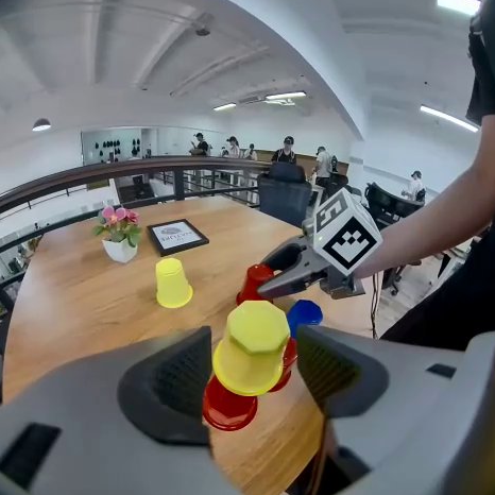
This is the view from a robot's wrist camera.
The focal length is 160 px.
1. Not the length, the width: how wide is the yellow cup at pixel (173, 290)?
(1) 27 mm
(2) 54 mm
2
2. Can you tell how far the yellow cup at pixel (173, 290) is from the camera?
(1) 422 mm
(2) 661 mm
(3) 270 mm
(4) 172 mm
3
